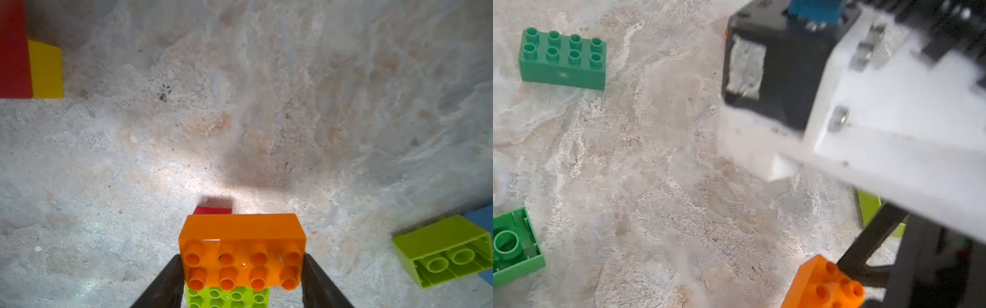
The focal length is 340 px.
Let me know whether the surface at (730, 211) is farther from the camera than 15 centimetres. yes
Let me know whether the surface at (685, 303) is farther from the camera than 30 centimetres. no
Let me know whether the surface at (614, 100) is farther from the camera than 10 centimetres. yes
Let me know whether the surface at (569, 104) is farther from the camera than 20 centimetres. yes
Let me know whether the surface at (758, 192) is farther from the camera than 40 centimetres. no
Let me know whether the surface at (666, 263) is farther from the camera than 46 centimetres. no
If I'm looking through this camera, how far away is the surface at (675, 167)? Say it as you would aloud. twenty-six centimetres
